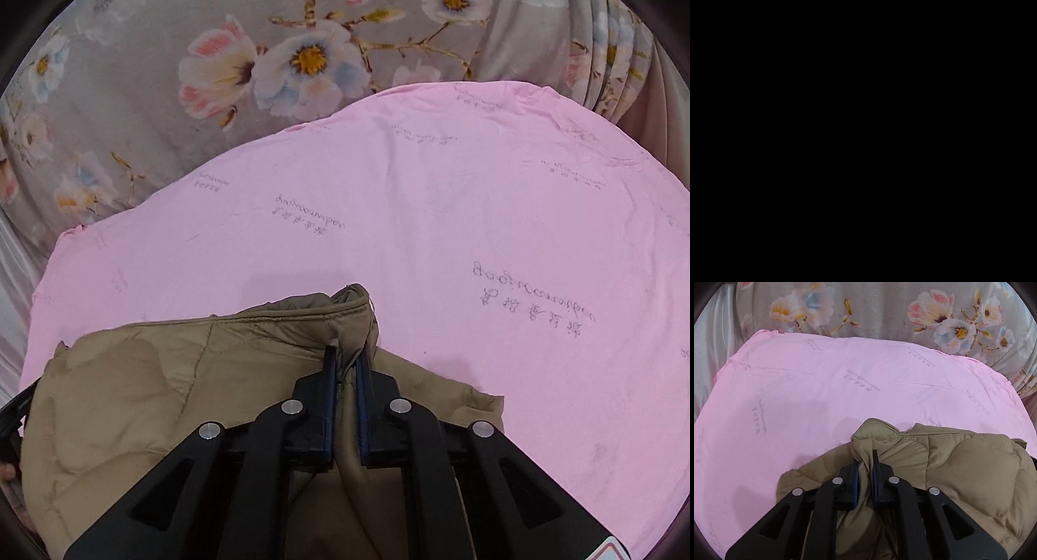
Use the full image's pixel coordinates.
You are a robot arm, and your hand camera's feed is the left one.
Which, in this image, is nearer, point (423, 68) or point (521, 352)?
point (521, 352)

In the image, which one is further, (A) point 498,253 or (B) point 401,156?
(B) point 401,156

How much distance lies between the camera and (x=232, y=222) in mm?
301

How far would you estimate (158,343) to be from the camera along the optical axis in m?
0.181

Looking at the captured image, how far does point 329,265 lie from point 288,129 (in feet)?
1.346

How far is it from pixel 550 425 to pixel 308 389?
127 millimetres

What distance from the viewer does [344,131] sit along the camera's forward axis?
39.2 centimetres

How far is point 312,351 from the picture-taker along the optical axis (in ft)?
0.459

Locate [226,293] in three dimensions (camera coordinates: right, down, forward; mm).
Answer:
(-111, 4, 229)

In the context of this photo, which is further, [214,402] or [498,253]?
[498,253]

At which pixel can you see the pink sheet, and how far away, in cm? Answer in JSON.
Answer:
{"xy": [474, 193], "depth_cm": 22.7}

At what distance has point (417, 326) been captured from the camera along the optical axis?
0.158 meters

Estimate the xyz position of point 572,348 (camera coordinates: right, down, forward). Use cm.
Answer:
(13.8, 3.7, 11.7)

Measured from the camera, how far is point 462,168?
0.849 feet

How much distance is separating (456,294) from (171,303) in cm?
27.7

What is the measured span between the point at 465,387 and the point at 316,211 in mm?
216

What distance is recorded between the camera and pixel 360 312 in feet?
0.438

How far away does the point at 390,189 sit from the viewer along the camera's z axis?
0.854ft
